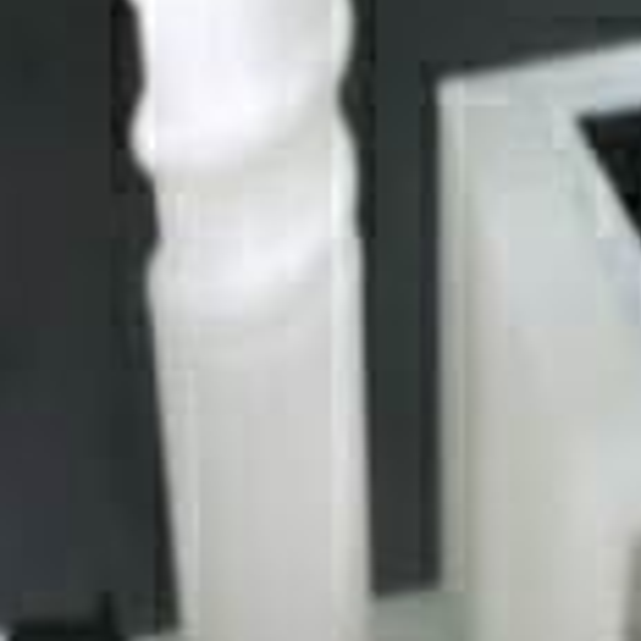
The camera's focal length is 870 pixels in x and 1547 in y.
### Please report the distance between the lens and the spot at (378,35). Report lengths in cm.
19.4

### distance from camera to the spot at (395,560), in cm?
18.0

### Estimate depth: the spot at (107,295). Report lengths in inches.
7.2

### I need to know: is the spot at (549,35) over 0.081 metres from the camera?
yes

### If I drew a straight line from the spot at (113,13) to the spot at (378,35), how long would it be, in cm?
6.0

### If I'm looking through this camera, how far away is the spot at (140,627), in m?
0.175

